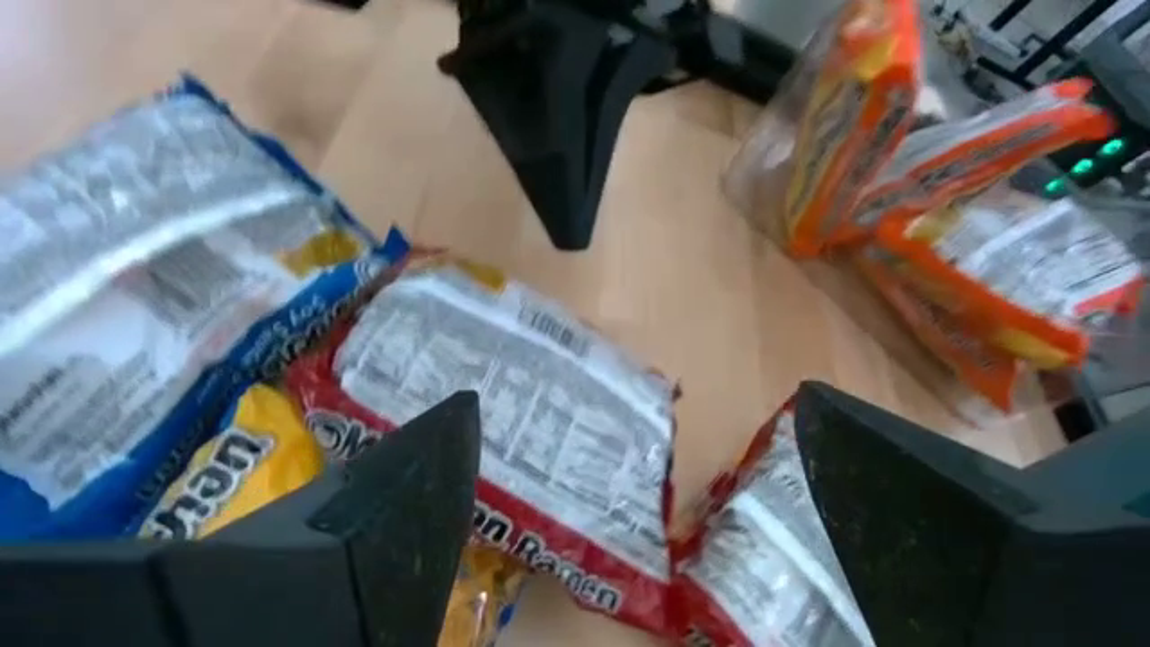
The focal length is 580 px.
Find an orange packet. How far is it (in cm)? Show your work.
Location: (856, 117)
Edges: (798, 120), (905, 135)
Apparent span = sqrt((905 - 798)^2 + (135 - 120)^2) = 108 px
Actual span ≈ 6.0 cm
Distance from the camera = focal length * actual span / apparent span = 580 * 6.0 / 108 = 32.2 cm
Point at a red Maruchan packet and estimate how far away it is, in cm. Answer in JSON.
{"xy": [453, 331], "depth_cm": 18.6}
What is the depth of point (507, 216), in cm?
28.4
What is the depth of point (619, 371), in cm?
21.0
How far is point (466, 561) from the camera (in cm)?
17.0
